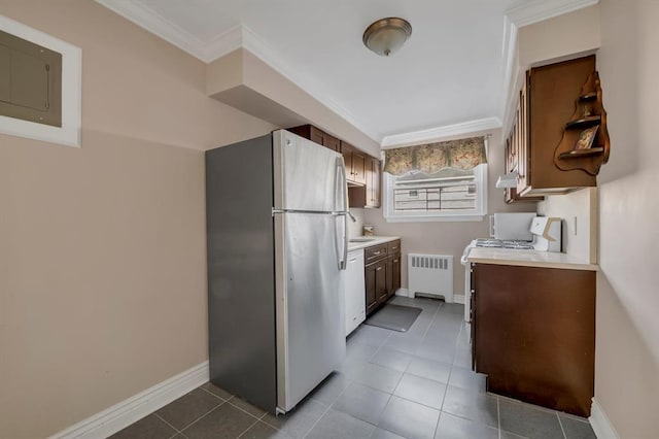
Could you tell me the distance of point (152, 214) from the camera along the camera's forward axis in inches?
71.5

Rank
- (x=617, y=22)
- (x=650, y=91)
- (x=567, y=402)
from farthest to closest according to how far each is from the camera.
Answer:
(x=567, y=402), (x=617, y=22), (x=650, y=91)

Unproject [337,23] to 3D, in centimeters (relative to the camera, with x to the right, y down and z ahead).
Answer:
(5, -134, 186)

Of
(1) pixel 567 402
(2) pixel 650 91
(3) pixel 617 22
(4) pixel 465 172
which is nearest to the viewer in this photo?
(2) pixel 650 91

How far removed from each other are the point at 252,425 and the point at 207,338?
0.76 metres

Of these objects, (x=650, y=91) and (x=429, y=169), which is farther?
(x=429, y=169)

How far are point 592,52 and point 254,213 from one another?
2298 millimetres

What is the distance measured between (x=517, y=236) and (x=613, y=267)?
1.85 metres

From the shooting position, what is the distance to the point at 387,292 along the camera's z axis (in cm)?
379

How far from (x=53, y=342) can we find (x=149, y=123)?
1.36 meters

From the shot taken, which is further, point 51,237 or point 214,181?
point 214,181

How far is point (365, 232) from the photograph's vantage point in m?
4.61

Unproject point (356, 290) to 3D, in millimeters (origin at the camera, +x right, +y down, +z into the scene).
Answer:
(296, 766, 2945)

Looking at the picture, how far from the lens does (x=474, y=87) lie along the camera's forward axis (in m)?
2.76

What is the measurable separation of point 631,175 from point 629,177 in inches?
0.8

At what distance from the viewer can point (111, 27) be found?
5.32 feet

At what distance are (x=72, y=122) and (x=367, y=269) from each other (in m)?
2.74

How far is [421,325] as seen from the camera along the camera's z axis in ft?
10.3

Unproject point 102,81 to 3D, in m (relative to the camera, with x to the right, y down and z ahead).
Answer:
(-1.32, -0.80, 1.58)

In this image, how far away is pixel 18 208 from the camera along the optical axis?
1302 mm

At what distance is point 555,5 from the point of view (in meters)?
1.64

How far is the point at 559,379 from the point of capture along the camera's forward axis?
172cm
